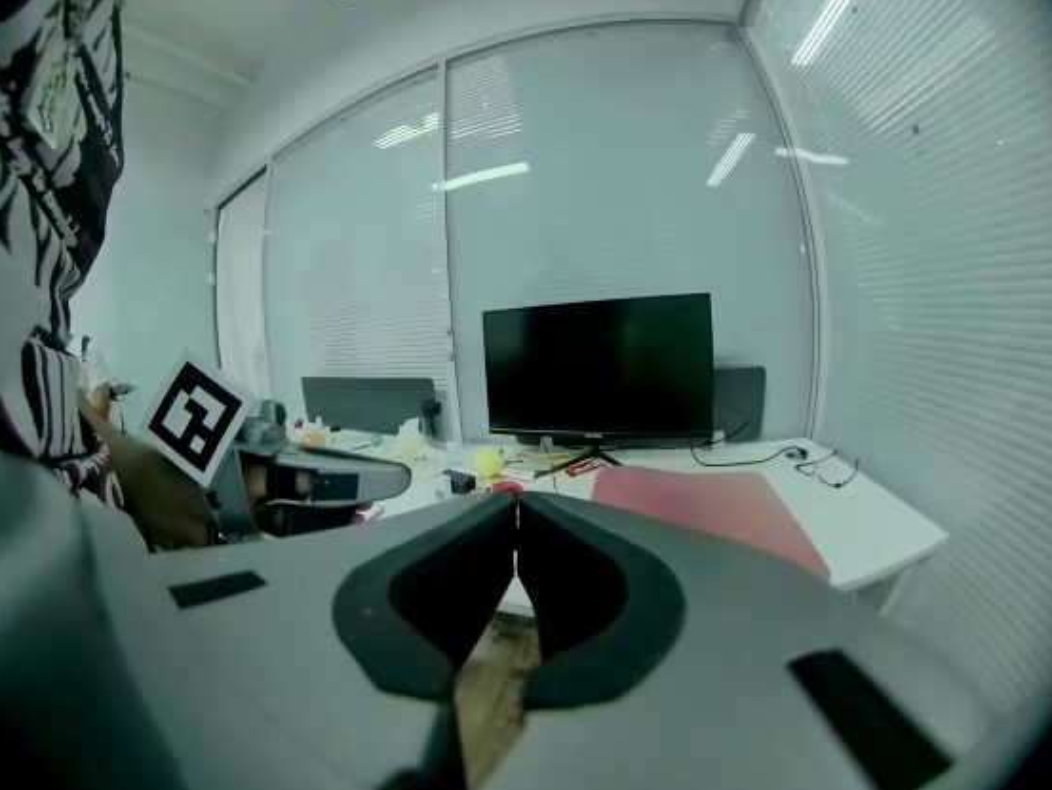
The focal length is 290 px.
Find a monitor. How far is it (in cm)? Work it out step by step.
Pixel: (600, 364)
Opposite edges: (487, 380), (711, 367)
Span in the image = √((711 − 487)² + (380 − 367)²) = 224 px
True span ≈ 60.3 cm
Distance from the camera = focal length × true span ÷ span in the image = 290 × 60.3 ÷ 224 = 78.1 cm
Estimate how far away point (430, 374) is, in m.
1.06
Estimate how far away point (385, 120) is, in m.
1.02
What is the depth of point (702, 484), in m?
0.61
